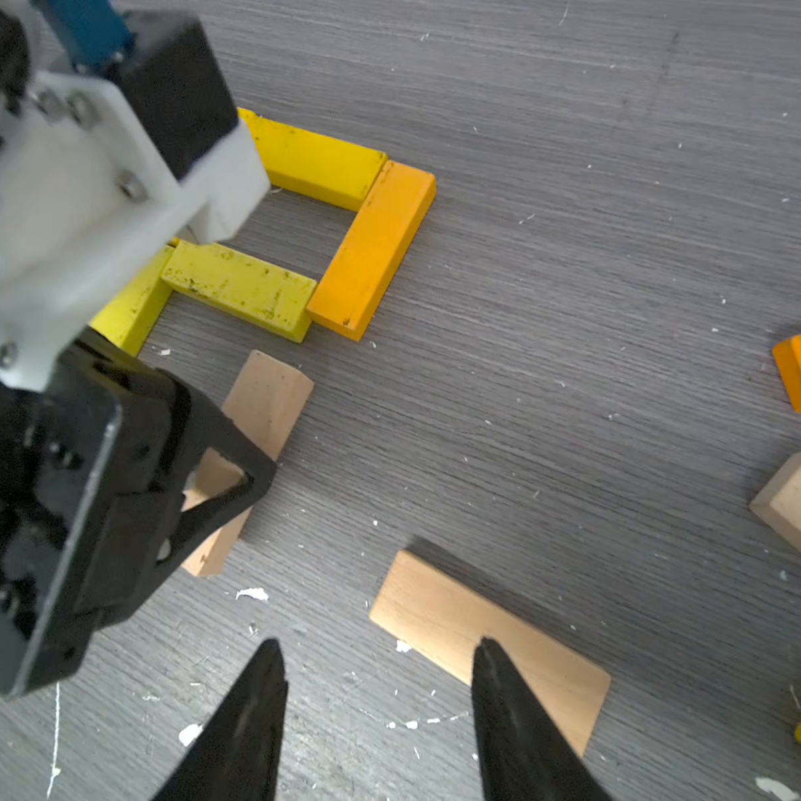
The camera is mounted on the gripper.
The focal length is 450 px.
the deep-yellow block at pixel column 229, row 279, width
Around 32 millimetres
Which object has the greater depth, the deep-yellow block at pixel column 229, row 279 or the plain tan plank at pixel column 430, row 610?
The deep-yellow block
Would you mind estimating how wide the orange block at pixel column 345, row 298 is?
Around 32 millimetres
